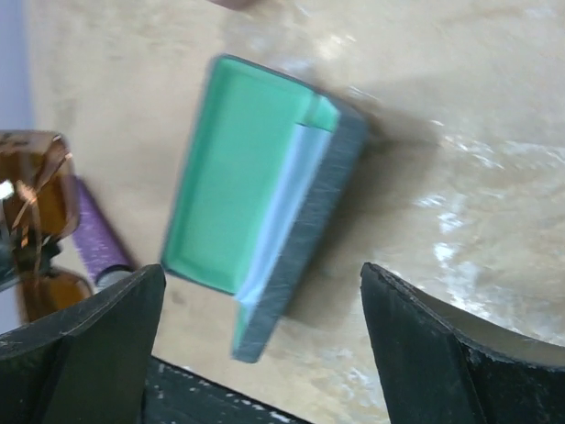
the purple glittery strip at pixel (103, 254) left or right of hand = left
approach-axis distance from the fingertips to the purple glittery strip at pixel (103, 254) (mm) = 189
